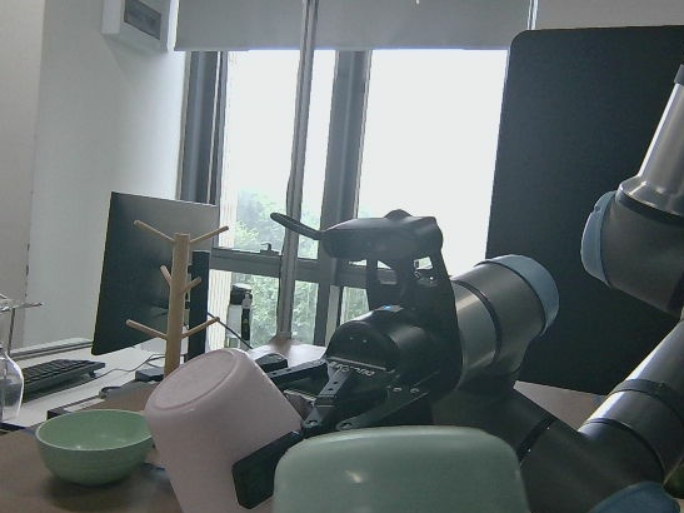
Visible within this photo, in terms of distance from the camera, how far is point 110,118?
2.726 metres

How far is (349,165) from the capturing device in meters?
2.998

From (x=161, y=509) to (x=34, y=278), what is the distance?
208.0 centimetres

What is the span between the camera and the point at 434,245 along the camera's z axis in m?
0.442

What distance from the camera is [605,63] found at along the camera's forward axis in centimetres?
231.6

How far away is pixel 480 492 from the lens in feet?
0.397

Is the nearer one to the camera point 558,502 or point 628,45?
point 558,502

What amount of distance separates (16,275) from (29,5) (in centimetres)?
107.2

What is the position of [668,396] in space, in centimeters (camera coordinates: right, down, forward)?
(30.3, 13.0, 52.9)

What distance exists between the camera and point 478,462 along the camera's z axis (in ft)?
0.410

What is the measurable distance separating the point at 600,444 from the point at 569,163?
82.01 inches

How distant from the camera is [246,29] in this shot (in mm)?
2873

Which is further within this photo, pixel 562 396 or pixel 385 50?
pixel 385 50

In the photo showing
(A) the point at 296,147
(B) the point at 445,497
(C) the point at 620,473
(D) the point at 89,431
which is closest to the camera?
(B) the point at 445,497

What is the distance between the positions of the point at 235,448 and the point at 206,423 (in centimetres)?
2.0

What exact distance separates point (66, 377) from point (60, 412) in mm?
381

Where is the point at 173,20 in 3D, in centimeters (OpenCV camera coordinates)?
(-84.9, -118.8, 297.3)

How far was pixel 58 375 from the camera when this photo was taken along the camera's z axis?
132.4cm

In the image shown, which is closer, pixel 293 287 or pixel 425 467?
pixel 425 467

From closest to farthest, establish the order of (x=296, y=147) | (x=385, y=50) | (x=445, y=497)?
(x=445, y=497)
(x=296, y=147)
(x=385, y=50)

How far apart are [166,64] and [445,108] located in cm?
144.8

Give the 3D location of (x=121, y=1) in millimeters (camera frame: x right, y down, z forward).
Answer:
(-976, -1131, 2625)

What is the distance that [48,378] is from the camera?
1.298 meters
